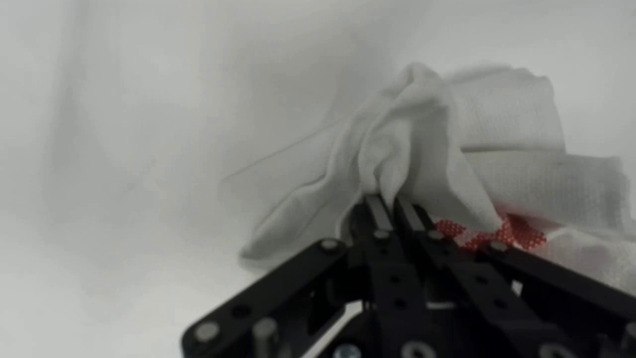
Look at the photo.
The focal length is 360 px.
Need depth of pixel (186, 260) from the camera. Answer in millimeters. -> Roughly 194 millimeters from the viewpoint.
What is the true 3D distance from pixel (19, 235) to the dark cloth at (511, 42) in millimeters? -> I'd need a view that shows the dark cloth, and this one doesn't.
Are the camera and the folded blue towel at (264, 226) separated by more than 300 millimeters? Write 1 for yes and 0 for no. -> The camera can't see the folded blue towel from here.
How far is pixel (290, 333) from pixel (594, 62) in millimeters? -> My estimate is 162 millimeters.
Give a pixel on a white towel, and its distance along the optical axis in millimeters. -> (516, 184), 152 millimeters
